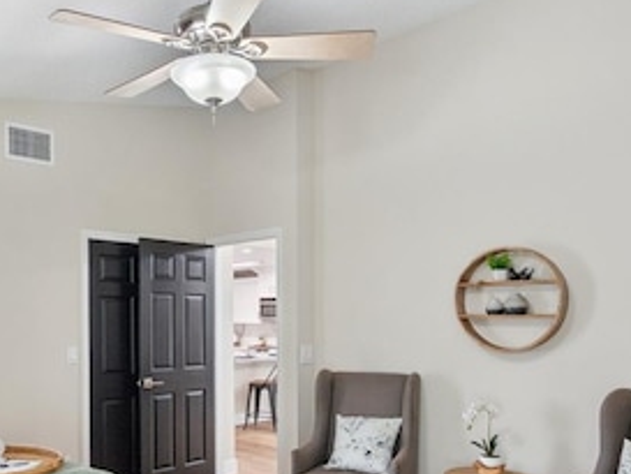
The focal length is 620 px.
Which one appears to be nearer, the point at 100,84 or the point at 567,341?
the point at 567,341

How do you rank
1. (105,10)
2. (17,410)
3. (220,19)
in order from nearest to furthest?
(220,19) → (105,10) → (17,410)

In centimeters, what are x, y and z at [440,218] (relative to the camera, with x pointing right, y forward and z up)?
(71, 392, 8)

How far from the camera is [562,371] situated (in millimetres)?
3405

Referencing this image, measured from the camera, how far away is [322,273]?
4.47 m

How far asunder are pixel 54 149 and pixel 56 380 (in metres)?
1.63

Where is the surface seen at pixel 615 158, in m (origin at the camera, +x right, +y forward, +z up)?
(1.41, 3.36, 0.35)

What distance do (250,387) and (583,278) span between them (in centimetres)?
535

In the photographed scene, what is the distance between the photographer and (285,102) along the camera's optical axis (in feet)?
15.0

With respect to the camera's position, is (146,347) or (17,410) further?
(146,347)

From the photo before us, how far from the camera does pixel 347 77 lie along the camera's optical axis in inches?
176

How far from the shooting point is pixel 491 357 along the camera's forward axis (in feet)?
12.0

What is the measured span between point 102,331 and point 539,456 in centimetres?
296

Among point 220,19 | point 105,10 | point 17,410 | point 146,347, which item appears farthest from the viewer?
point 146,347

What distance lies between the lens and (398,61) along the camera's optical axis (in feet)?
13.8

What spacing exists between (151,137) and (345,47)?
8.67 feet

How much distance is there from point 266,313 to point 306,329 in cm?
528

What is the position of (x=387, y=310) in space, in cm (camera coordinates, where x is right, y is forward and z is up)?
(43, 411, -50)

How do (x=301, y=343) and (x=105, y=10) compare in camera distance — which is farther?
(x=301, y=343)

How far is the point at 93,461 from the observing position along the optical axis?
4141mm

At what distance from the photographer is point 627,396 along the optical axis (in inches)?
121

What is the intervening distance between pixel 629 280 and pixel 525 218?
600 mm

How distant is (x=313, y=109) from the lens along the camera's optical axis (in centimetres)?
462
